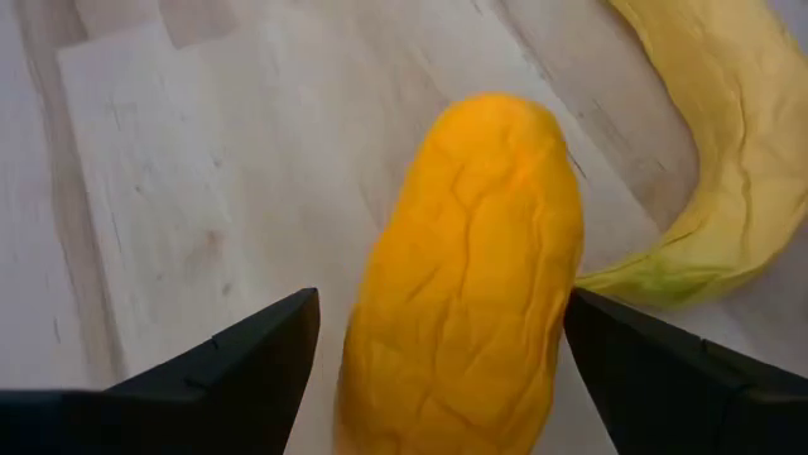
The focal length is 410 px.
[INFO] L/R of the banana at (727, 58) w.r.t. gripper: right
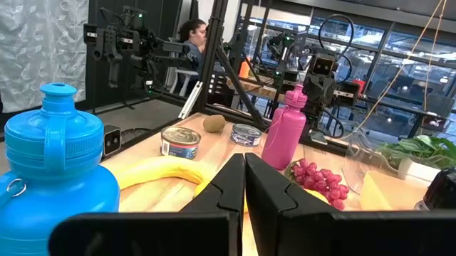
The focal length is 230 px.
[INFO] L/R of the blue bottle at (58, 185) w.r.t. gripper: left
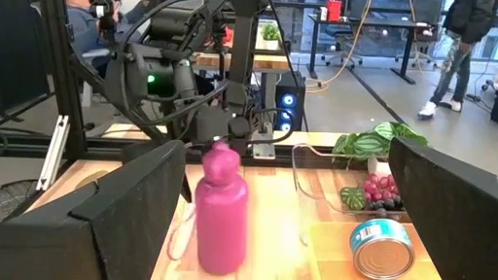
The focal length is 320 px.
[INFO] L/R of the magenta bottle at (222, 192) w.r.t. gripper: left
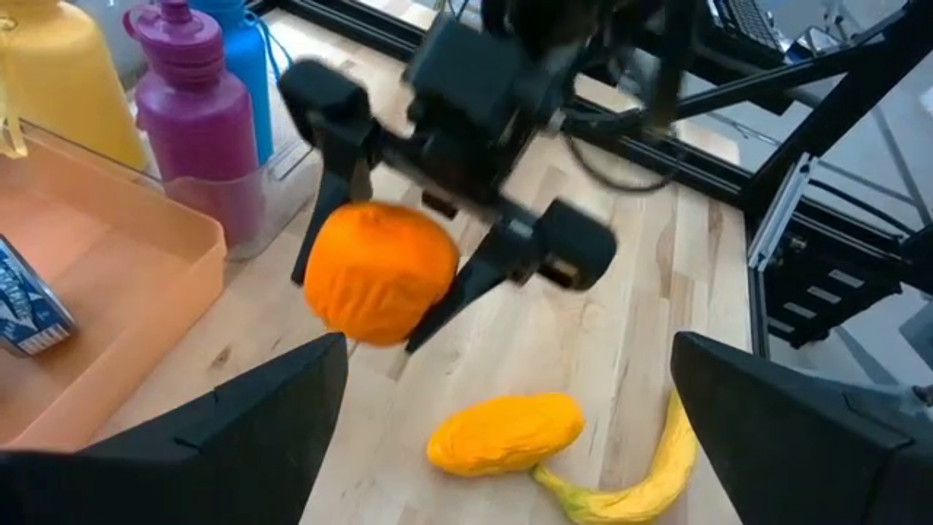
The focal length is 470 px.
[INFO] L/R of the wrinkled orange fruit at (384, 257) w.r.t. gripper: left
